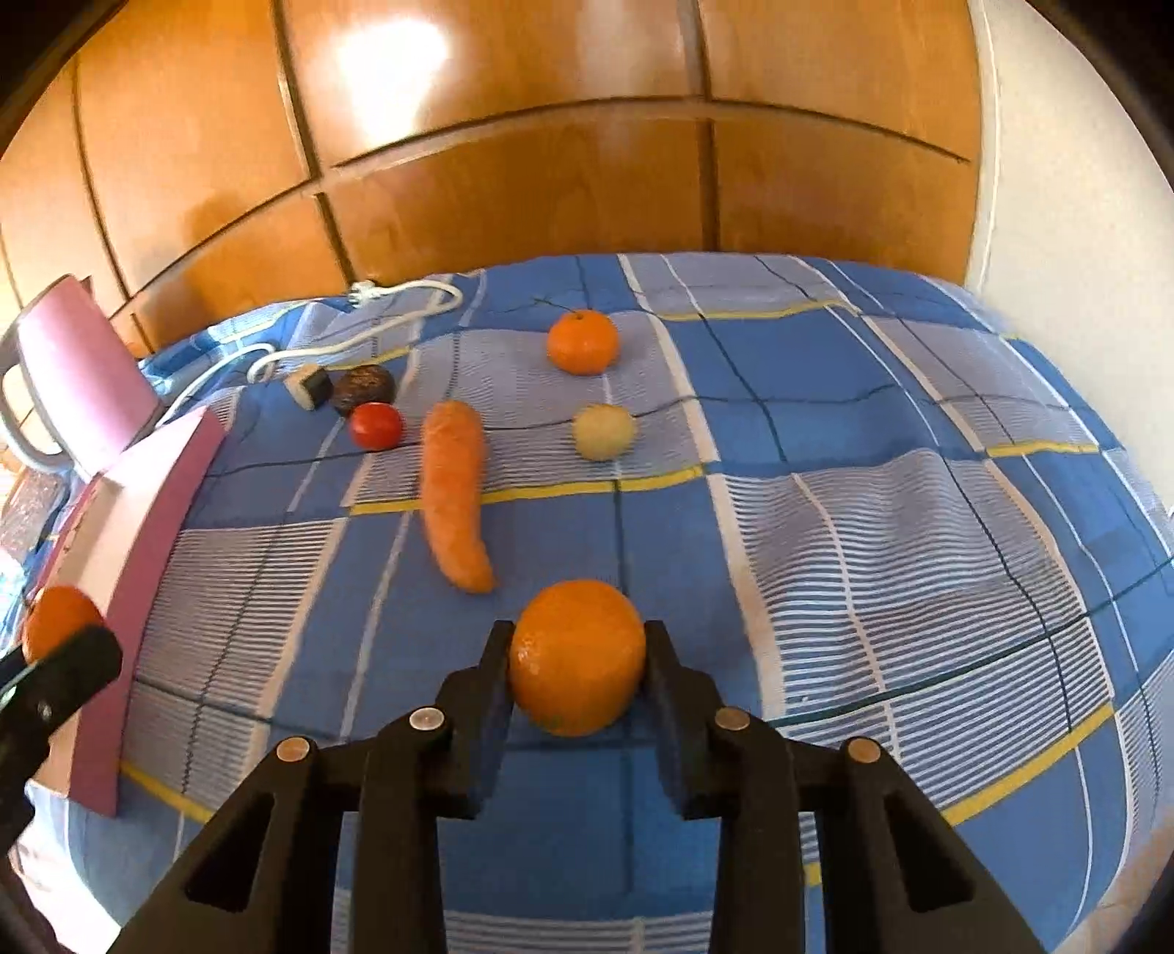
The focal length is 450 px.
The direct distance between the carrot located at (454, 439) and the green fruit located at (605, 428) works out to 65 millimetres.
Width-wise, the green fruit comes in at 28 millimetres.
